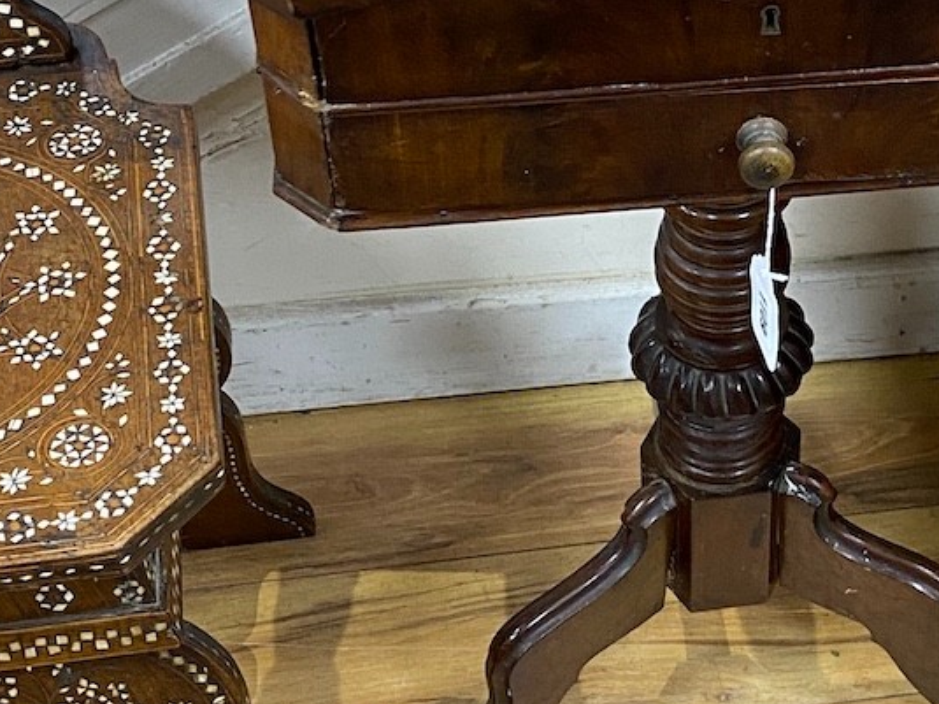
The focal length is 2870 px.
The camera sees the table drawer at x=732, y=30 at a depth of 130 cm.
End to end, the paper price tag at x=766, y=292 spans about 9 cm.
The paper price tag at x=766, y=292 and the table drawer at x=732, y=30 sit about 22 cm from each other.
